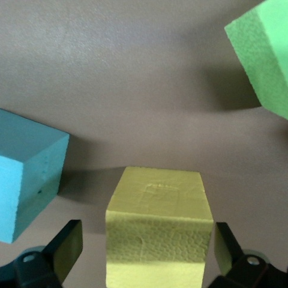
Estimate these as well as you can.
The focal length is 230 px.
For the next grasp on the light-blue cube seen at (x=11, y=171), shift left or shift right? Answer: left
